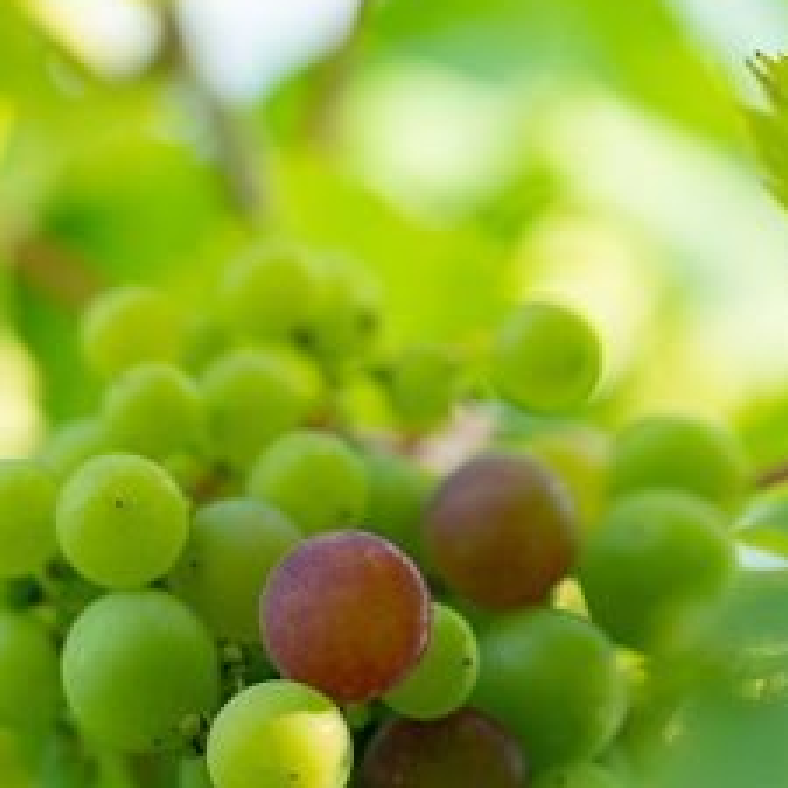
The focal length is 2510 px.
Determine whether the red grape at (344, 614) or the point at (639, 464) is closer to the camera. Comparing the red grape at (344, 614) with the point at (639, 464), the nearer to the camera is the red grape at (344, 614).
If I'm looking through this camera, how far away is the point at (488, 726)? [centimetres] As far as I can tell, the point at (488, 726) is 21.0 cm from the camera.
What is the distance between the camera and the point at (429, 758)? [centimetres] The point at (429, 758) has a depth from the camera of 20.7 cm.
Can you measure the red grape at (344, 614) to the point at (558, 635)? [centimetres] Between the red grape at (344, 614) and the point at (558, 635), the distance is 2.9 cm.
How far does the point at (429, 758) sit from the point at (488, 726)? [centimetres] The real-world distance between the point at (488, 726) and the point at (429, 758) is approximately 0.6 cm.
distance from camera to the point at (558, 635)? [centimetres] The camera sees the point at (558, 635) at a depth of 21.7 cm.
